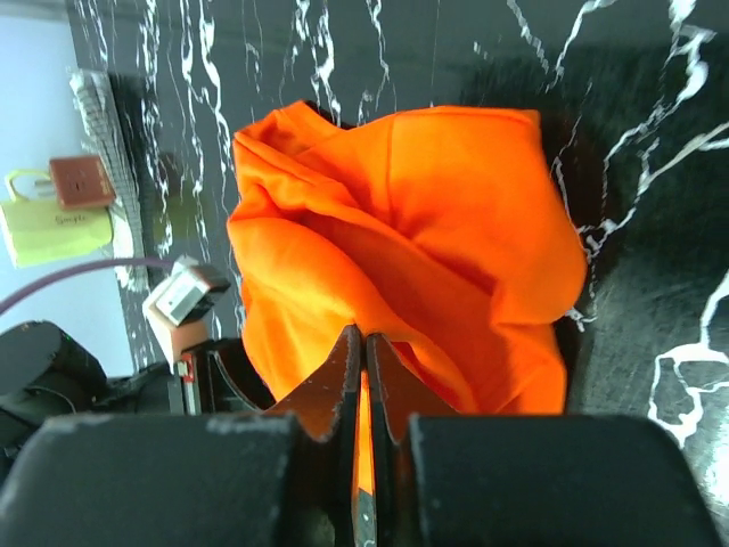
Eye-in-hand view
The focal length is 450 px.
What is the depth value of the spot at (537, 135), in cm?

16.5

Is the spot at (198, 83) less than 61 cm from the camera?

Yes

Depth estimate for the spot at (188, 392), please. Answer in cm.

30.9

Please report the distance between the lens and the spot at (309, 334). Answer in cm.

18.6

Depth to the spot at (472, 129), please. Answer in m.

0.175

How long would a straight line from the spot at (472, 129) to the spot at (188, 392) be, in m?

0.254

